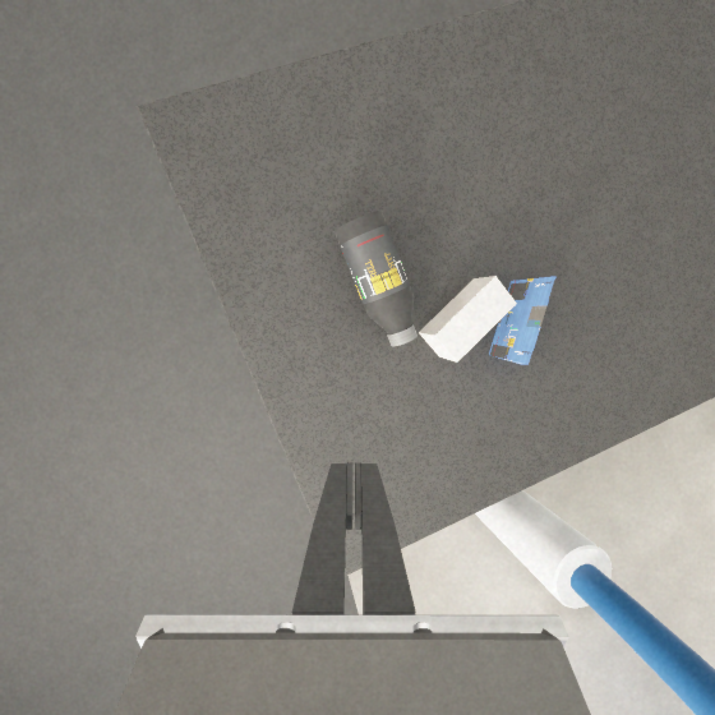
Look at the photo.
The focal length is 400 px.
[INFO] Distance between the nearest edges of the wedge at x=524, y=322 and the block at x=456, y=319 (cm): 1.4
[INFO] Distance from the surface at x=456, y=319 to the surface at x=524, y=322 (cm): 7.7
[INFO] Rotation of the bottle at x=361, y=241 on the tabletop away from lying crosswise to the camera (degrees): 67
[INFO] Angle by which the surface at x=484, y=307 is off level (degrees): 0
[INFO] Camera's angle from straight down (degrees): 14
